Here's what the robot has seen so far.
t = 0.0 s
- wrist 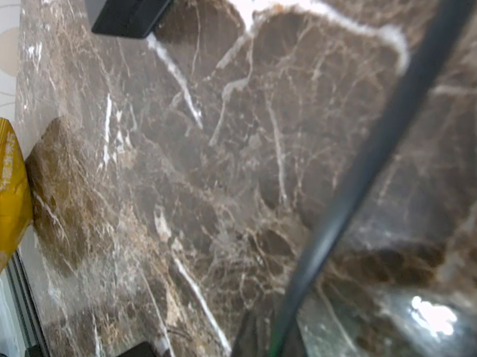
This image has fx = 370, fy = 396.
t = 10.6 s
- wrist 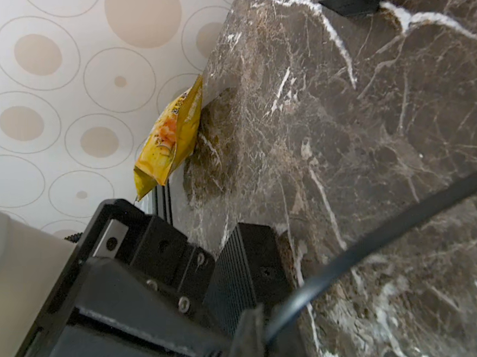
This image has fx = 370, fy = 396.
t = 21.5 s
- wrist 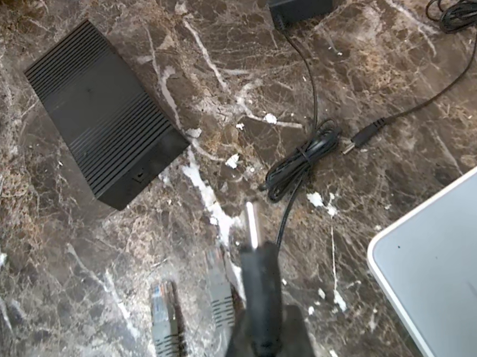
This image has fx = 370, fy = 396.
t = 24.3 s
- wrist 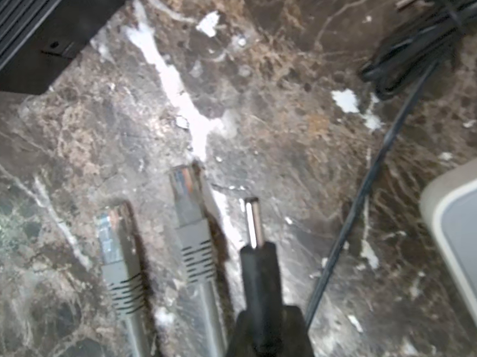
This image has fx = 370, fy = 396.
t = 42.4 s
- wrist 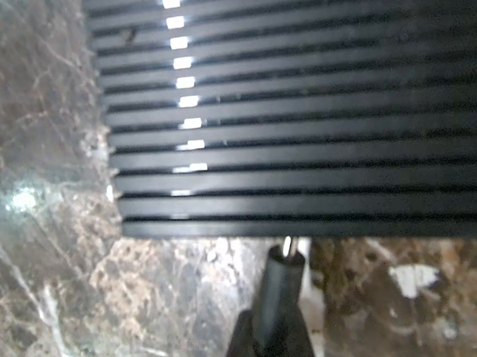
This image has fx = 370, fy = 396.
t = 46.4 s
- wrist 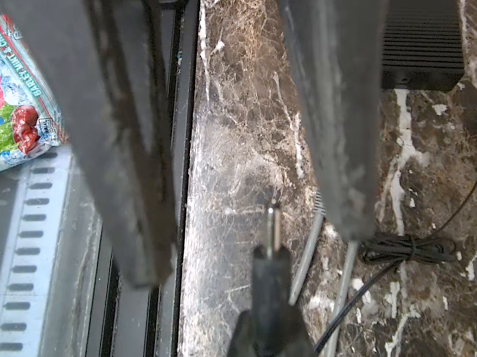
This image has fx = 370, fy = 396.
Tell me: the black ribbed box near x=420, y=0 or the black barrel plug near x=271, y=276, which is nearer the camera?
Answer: The black barrel plug.
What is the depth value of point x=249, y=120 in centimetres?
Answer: 28.0 centimetres.
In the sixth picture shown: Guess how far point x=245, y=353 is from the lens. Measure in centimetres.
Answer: 8.1 centimetres.
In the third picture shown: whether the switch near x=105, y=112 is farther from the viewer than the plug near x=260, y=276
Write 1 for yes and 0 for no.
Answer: 1
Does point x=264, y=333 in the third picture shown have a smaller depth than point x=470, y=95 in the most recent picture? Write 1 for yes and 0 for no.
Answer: 1
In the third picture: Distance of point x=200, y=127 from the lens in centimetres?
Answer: 27.4 centimetres.
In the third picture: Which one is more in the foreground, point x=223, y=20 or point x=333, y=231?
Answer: Point x=333, y=231.
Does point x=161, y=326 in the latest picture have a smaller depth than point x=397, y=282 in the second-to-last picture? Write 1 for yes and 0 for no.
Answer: 0
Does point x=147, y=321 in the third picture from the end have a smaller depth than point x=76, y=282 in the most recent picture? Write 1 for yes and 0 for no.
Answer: 1
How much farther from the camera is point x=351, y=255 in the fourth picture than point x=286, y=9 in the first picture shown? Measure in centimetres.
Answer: 4.1 centimetres.
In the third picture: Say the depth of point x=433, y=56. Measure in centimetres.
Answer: 23.6 centimetres.
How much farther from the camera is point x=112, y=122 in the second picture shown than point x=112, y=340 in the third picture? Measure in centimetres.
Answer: 35.8 centimetres.
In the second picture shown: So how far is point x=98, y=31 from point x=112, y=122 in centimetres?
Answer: 14.3 centimetres.
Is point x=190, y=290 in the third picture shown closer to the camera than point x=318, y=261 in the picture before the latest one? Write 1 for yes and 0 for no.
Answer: 0
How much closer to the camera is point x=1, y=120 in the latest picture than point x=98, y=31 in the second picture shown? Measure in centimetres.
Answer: 24.8 centimetres.
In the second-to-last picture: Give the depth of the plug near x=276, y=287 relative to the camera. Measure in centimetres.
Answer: 7.7 centimetres.
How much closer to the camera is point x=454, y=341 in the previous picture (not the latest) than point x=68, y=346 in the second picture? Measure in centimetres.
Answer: 5.9 centimetres.
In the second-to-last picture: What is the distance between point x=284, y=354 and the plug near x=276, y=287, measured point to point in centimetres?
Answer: 1.4 centimetres.
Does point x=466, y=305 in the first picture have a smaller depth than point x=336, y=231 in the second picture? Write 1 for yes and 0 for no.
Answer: 1
